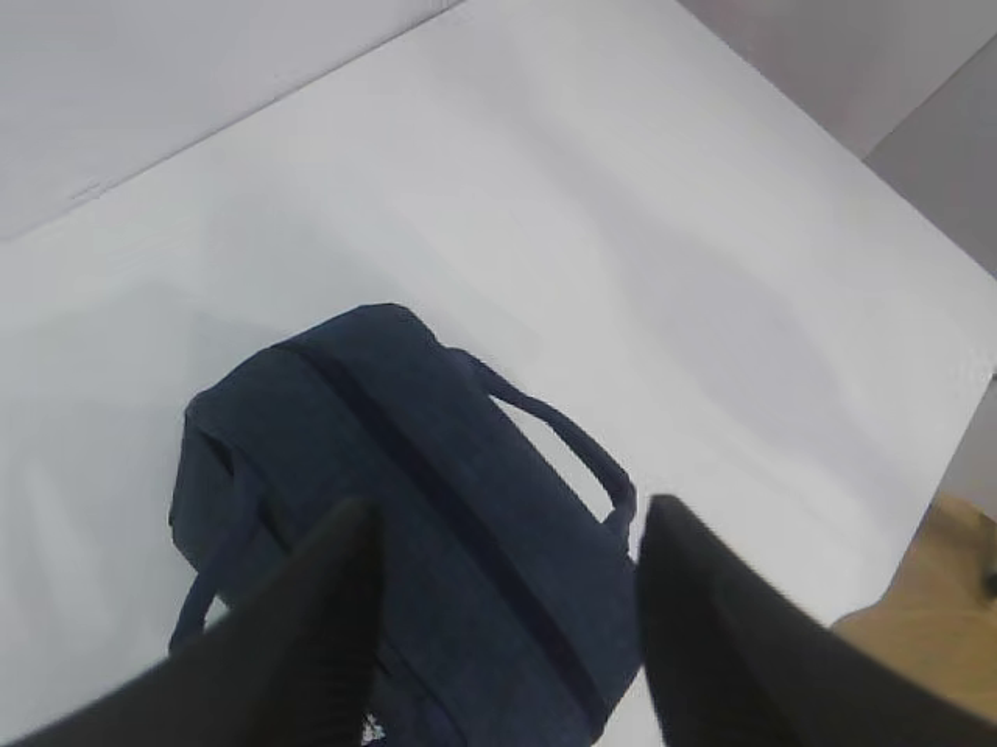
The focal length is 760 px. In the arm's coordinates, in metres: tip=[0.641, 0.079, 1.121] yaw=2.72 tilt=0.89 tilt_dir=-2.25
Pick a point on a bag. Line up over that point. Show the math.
Bag: at (472, 584)
Going straight down, the gripper lands at: (304, 697)
Error right in the image ~ 0.043 m
Error up in the image ~ 0.032 m
Image right, in the arm's axes = (cos(yaw), sin(yaw)) = (cos(2.72), sin(2.72)) = (-0.912, 0.409)
Image up, in the arm's axes = (-sin(yaw), cos(yaw)) = (-0.409, -0.912)
Move = error right * image right + error up * image up = 0.043 * (-0.912, 0.409) + 0.032 * (-0.409, -0.912) = (-0.052, -0.012) m
Goal = tip + move = (0.641, 0.079) + (-0.052, -0.012) = (0.589, 0.067) m
Length of the move = sqrt((-0.052)**2 + (-0.012)**2) = 0.053 m
Lined up to begin with (within 0.02 m)? 0.053 >= 0.02, so no
